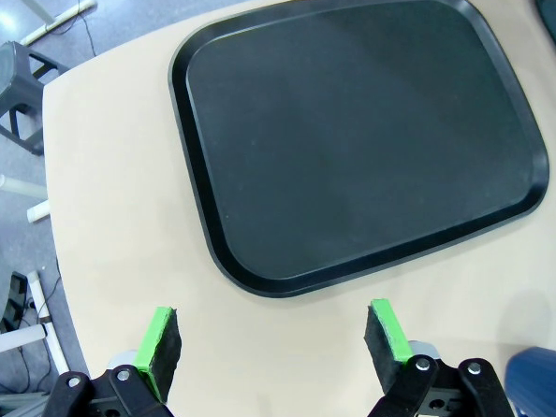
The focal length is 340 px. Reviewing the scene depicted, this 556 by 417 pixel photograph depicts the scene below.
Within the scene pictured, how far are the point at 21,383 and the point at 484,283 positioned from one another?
1786 millimetres

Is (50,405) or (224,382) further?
(224,382)

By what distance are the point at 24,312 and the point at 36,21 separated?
61.39 inches

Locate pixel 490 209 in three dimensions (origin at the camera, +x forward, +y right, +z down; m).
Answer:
(0.273, 0.197, 0.000)

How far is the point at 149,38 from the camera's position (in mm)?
312

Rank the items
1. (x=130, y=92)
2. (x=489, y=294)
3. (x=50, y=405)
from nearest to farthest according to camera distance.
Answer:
(x=50, y=405)
(x=489, y=294)
(x=130, y=92)

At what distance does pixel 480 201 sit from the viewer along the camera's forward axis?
0.274m

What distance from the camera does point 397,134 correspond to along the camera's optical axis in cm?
28.5

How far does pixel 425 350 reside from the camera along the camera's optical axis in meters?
0.098

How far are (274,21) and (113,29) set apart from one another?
4.626ft

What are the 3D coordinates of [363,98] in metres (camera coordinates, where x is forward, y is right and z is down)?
(0.290, 0.078, -0.100)

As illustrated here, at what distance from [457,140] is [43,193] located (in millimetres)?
1237

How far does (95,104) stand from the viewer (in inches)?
12.08

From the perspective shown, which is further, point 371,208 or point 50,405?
point 371,208

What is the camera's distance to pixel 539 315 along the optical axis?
261mm

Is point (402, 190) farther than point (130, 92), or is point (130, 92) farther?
point (130, 92)

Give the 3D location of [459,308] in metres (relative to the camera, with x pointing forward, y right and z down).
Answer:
(0.267, 0.164, 0.089)

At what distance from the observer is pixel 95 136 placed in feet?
0.992

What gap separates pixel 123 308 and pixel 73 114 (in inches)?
8.24

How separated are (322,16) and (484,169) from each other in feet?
0.712

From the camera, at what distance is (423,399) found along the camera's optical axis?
75 millimetres

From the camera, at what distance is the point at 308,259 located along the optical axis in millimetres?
276

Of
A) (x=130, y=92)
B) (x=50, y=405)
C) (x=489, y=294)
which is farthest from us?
(x=130, y=92)
